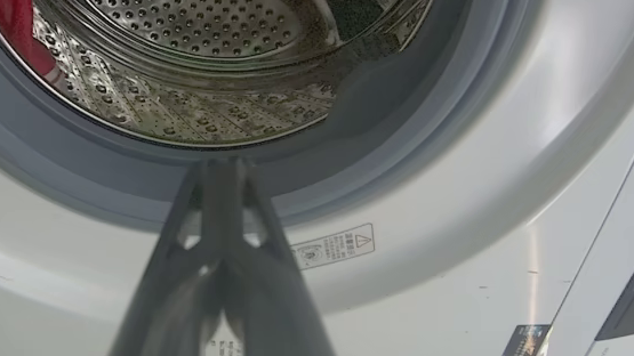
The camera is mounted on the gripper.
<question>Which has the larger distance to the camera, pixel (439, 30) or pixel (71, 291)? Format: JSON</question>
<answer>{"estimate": "pixel (71, 291)"}</answer>
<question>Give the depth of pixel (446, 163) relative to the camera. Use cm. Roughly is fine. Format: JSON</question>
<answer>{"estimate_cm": 36}</answer>
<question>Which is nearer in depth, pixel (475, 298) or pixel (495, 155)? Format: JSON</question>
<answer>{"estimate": "pixel (495, 155)"}</answer>
